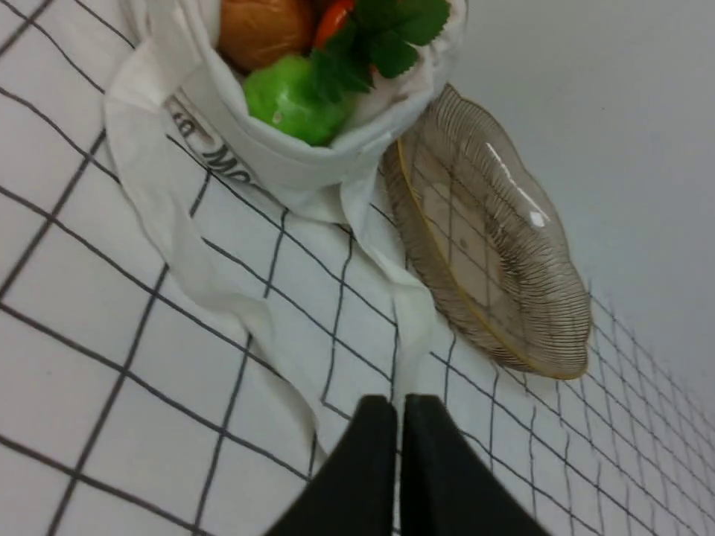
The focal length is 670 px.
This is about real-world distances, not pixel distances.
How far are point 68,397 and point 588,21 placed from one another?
1.594ft

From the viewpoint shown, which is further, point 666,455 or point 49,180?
point 666,455

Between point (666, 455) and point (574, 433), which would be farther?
point (666, 455)

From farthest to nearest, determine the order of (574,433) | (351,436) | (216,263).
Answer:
(574,433) > (216,263) > (351,436)

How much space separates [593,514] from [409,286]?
0.807ft

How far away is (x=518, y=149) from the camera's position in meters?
0.63

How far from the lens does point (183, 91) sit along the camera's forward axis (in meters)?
0.30

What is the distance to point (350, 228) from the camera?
391 mm

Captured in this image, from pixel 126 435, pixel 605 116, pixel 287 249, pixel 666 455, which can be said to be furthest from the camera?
pixel 666 455

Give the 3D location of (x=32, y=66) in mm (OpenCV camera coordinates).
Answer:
(-127, -79, 272)

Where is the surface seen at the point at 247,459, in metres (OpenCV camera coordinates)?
(-0.043, 0.076, 0.266)

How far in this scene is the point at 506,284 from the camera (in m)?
0.54

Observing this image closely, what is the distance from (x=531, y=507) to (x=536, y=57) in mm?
361

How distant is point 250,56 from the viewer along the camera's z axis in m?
0.35

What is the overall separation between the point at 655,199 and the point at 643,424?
0.738 ft

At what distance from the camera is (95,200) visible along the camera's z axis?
0.27 meters

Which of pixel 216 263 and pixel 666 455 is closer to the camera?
pixel 216 263

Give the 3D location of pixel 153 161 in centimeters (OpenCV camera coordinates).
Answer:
(-8.3, -4.3, 28.0)

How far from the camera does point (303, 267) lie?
1.129 ft

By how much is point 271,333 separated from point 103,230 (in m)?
0.08

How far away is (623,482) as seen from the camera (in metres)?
0.56

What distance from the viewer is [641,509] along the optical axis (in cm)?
56.6

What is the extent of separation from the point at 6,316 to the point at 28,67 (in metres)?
0.11
